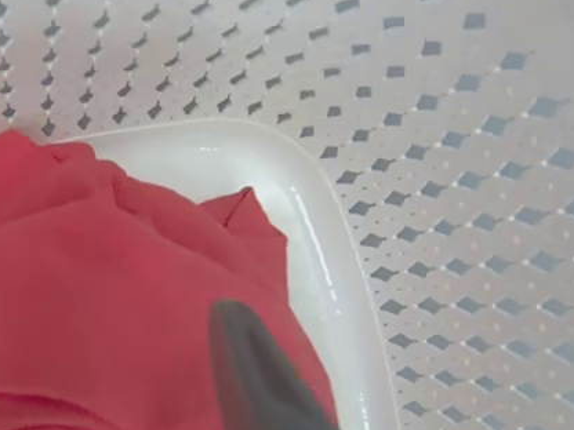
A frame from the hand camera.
perforated basket pixel	(177,28)
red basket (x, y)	Not in frame
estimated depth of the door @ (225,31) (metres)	Not in this picture
